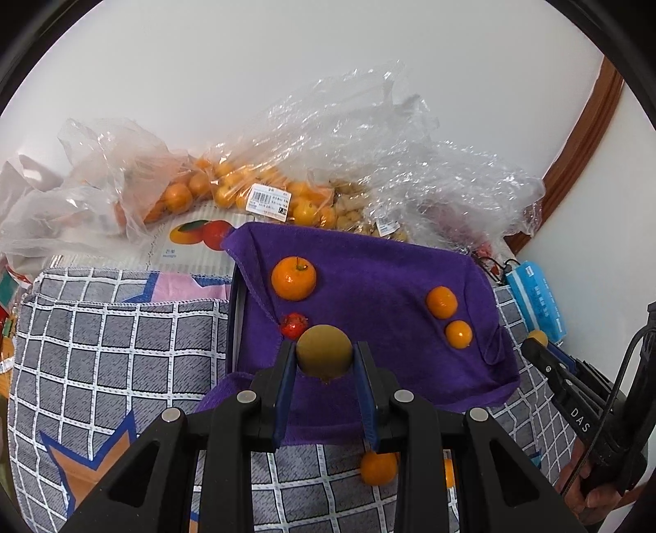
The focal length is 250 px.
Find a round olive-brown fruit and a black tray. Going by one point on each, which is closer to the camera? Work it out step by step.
Round olive-brown fruit: at (324, 357), depth ≈ 11.2 cm
Black tray: at (235, 320), depth ≈ 20.5 cm
Compare the depths: 11.2 < 20.5
Closer: round olive-brown fruit
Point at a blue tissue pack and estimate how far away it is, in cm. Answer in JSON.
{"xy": [535, 299], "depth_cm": 31.6}
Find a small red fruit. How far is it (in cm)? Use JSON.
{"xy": [293, 325], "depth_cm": 21.6}
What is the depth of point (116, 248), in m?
0.22
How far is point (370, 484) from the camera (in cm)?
15.6
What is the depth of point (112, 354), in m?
0.17
